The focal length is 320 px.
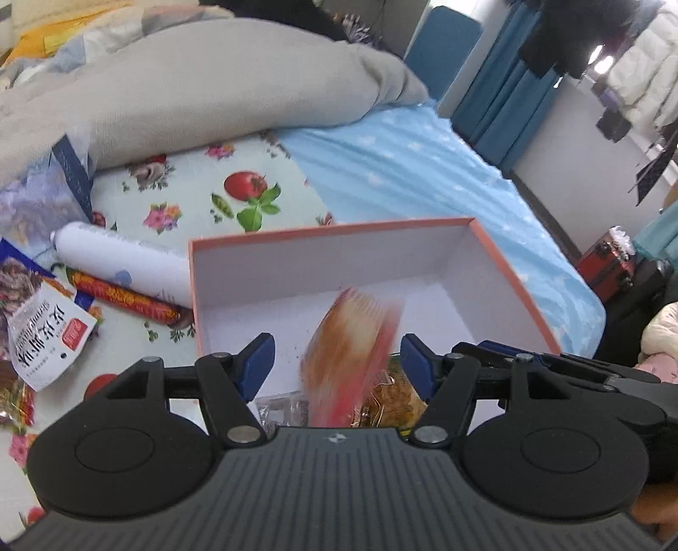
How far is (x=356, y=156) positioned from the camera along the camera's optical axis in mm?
578

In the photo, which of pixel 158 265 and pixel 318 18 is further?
pixel 318 18

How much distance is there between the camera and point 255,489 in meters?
0.043

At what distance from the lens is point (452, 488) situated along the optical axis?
0.043 metres

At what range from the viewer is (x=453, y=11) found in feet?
3.816

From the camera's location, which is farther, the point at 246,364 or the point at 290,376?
the point at 290,376

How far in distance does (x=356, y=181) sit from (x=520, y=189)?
6.644 feet

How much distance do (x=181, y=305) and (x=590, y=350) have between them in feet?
2.543

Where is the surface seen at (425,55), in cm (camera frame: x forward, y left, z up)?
(141.1, -47.9, 115.3)

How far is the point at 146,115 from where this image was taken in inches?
15.66

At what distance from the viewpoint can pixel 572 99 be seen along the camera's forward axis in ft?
4.667

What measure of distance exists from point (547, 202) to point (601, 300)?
3.091 feet

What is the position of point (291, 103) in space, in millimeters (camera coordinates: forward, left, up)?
(539, 88, 306)

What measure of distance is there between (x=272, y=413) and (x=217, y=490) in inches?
10.54

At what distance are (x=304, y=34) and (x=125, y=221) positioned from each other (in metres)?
0.691

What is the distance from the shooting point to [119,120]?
14.66 inches

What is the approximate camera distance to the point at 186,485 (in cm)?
4.1

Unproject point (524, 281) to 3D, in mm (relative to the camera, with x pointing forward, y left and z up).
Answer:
(506, -339, -29)

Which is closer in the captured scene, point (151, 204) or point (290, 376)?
point (290, 376)

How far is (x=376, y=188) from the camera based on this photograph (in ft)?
1.762

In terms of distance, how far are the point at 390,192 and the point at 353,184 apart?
67 mm

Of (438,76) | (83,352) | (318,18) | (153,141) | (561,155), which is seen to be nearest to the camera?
(83,352)

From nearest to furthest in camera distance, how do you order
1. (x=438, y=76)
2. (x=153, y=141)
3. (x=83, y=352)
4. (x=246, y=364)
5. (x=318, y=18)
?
(x=246, y=364)
(x=83, y=352)
(x=153, y=141)
(x=318, y=18)
(x=438, y=76)
